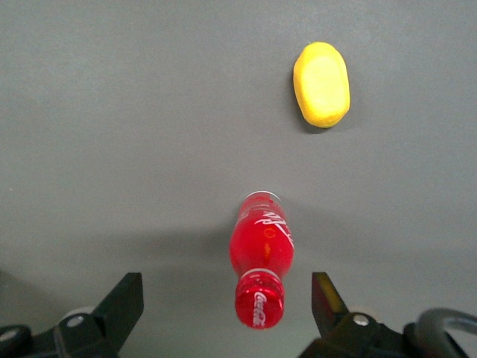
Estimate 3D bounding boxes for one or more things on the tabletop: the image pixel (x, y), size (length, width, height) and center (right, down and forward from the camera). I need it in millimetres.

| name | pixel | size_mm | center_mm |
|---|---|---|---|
| red coca-cola bottle | [261, 245] | [43, 33, 195] | [19, 43, 240] |

